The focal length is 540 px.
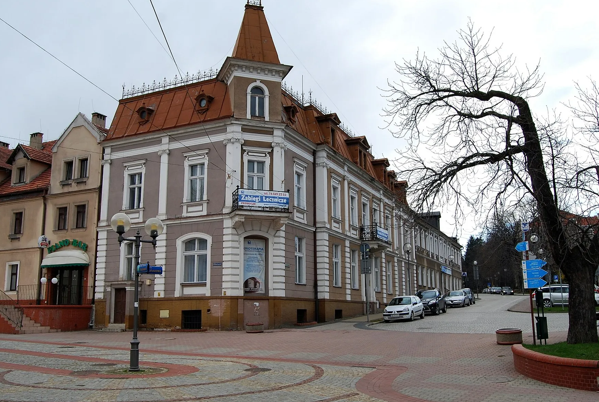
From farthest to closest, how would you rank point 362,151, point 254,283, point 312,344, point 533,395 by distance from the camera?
point 362,151 > point 254,283 > point 312,344 > point 533,395

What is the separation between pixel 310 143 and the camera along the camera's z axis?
3169 centimetres

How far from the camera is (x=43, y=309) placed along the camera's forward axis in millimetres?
28578

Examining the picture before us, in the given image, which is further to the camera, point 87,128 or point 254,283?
point 87,128

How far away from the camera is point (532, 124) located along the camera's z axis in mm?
13671

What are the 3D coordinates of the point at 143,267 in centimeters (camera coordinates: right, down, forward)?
(-425, 182, 1472)

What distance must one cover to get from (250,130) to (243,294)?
8434mm

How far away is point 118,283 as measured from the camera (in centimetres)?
2889

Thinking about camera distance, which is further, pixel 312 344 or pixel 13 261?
pixel 13 261

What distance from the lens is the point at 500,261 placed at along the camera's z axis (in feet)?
127

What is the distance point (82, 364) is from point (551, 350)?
1174 cm

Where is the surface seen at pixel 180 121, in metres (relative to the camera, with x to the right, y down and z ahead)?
(-6.53, -4.34, 29.60)

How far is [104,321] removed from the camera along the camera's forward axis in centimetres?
2940

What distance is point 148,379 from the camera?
38.3 ft

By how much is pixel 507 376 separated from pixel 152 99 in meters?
26.2

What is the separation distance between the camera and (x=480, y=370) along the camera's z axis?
42.4ft

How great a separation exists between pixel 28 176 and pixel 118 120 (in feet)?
28.1

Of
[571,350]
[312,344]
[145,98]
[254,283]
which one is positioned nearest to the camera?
[571,350]

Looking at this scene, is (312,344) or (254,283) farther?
(254,283)

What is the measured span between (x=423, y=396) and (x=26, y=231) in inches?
1221

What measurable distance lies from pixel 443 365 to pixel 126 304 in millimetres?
19407

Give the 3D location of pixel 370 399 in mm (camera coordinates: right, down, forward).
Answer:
(1308, 3629, 9767)

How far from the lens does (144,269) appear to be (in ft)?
48.3
